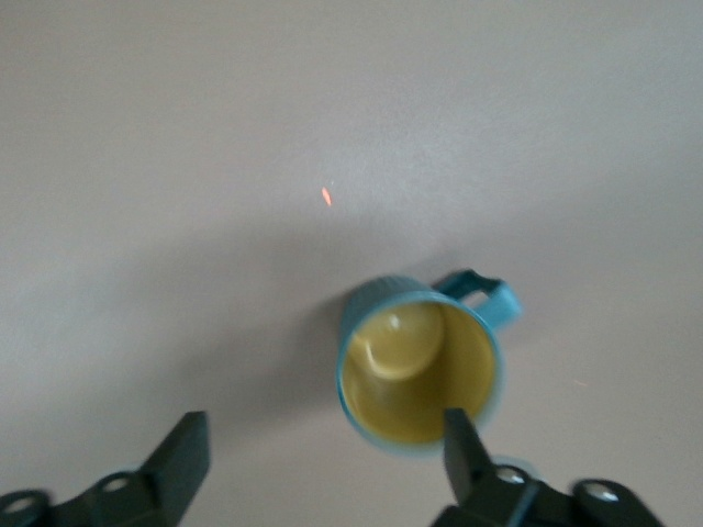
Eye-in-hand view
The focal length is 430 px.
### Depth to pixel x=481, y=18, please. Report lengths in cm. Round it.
About 28 centimeters

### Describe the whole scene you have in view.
I'm looking at a plain, pale grey surface with a blue mug on it, its yellow interior facing me and its handle pointing to the upper right. My two dark gripper fingers reach in from the bottom, and the right one overlaps the mug's rim. There is also a tiny orange-pink fleck on the surface above the mug.

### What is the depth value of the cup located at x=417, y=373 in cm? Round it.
About 30 centimeters

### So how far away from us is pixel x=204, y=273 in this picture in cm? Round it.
About 30 centimeters

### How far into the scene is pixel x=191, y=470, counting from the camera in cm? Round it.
About 13 centimeters

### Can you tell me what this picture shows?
It shows a blue mug with a yellow inside on a plain pale surface, with my black gripper fingers at the bottom edge.

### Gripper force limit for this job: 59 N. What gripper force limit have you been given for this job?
My gripper force limit is 59 N.

